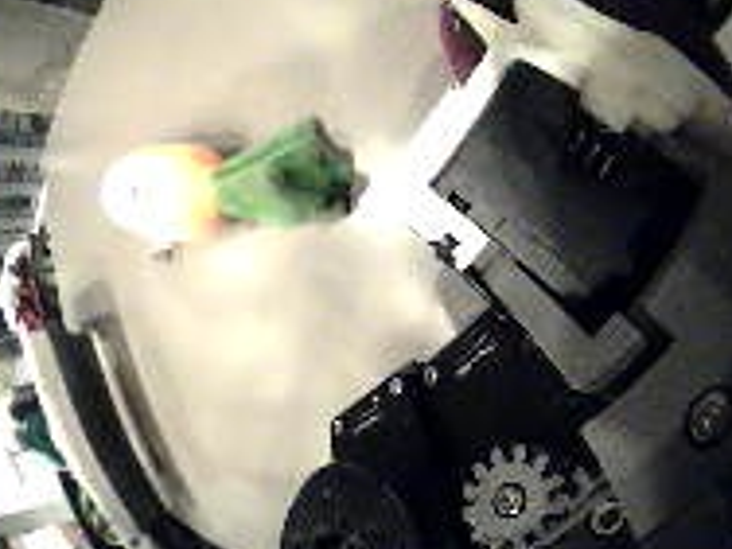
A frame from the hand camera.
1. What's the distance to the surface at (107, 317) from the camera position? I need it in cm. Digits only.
32.5
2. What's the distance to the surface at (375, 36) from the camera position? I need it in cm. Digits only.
11.4
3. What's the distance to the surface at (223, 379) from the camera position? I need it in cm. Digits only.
21.4
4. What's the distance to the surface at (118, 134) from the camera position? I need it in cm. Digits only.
23.0
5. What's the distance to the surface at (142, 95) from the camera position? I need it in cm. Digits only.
20.0
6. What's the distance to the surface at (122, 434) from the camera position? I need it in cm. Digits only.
30.2
